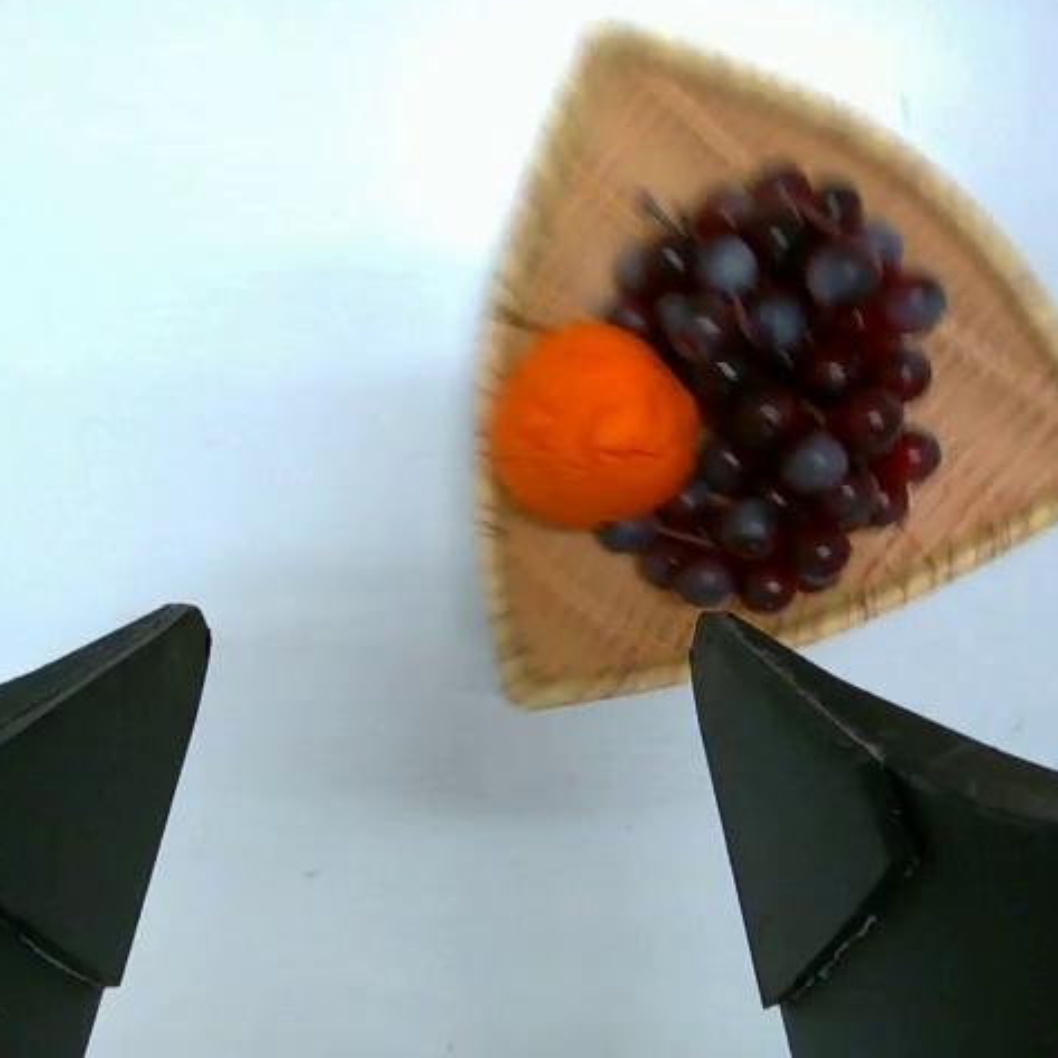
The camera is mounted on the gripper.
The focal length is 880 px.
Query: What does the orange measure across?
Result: 64 millimetres
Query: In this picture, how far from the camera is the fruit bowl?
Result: 296 millimetres
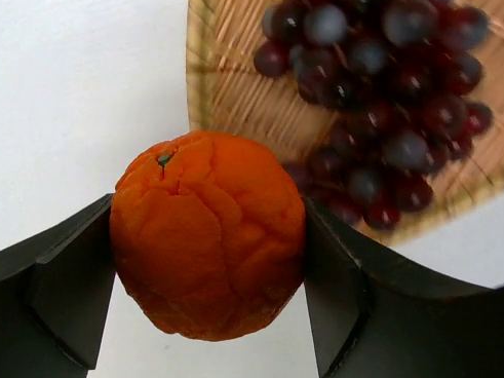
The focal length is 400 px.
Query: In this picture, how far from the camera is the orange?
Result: 108 millimetres
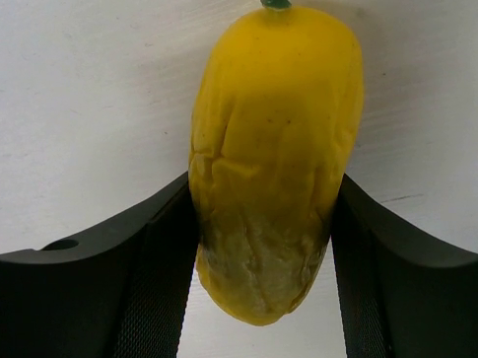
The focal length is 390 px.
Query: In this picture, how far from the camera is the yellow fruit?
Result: 87 millimetres
